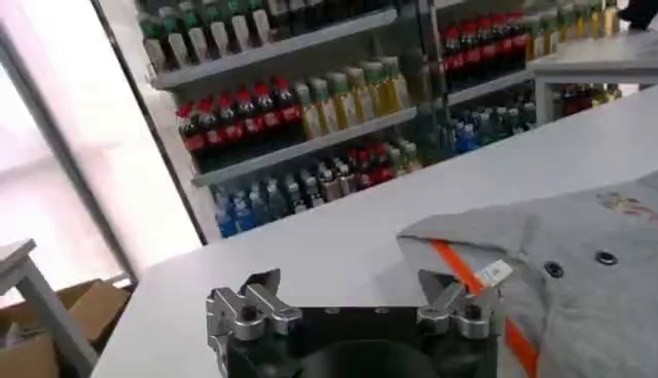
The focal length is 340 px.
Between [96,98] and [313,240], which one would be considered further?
[96,98]

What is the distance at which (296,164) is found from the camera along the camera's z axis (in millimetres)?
1480

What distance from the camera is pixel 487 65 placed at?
4.475 ft

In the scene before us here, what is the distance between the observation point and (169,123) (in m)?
1.198

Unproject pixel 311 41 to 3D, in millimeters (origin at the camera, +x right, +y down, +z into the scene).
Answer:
(-67, -532, 1186)

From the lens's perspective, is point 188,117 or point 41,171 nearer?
point 188,117

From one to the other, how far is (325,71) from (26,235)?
177.5cm

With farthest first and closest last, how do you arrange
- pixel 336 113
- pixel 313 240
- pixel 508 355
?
pixel 336 113 → pixel 313 240 → pixel 508 355

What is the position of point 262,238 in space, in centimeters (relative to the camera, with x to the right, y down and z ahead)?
(-9.6, 6.5, 48.4)

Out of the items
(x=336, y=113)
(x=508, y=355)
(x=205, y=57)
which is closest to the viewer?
(x=508, y=355)

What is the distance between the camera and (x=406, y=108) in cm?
132.4

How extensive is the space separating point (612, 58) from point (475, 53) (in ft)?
1.546

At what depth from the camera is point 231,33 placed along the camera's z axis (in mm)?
1155

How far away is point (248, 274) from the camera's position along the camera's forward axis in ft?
1.339

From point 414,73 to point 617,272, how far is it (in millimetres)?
1122

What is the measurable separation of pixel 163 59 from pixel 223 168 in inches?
16.15

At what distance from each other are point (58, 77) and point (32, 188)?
583 millimetres

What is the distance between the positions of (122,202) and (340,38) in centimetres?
140.3

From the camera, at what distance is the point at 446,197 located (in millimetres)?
453

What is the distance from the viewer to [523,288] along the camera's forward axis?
0.246 meters

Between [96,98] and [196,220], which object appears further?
[96,98]

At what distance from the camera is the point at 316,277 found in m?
0.365

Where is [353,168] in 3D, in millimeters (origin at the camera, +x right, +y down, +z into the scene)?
(93, -98, 1371)
